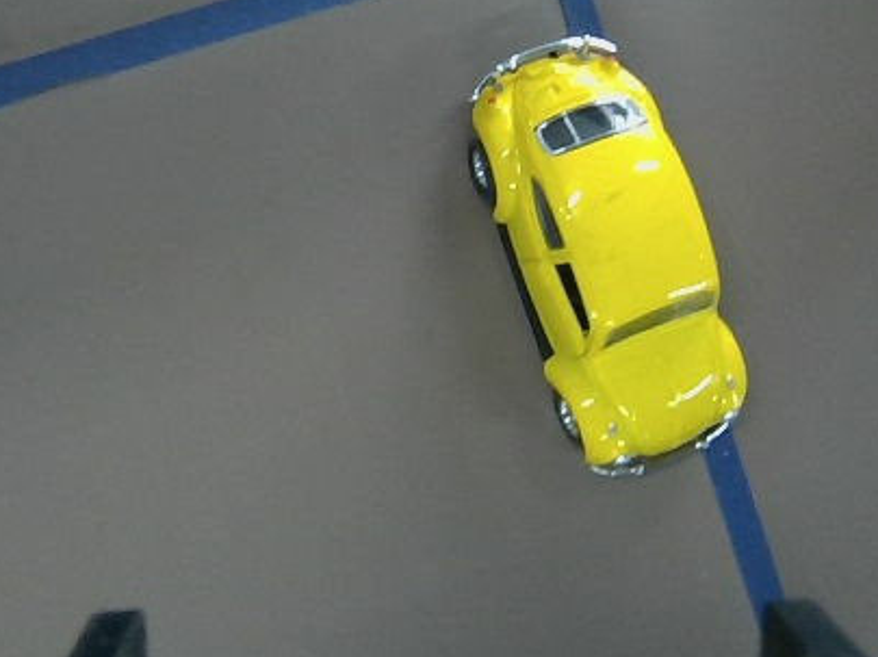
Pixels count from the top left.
I need the width of the yellow beetle car.
A: 10.5 cm
B: 4.8 cm
C: 2.2 cm
B
how long the yellow beetle car is?
A: 11.0 cm
B: 28.5 cm
C: 17.7 cm
D: 45.8 cm
A
Range to the yellow beetle car?
A: 23.7 cm
B: 95.4 cm
C: 47.6 cm
D: 11.8 cm
A
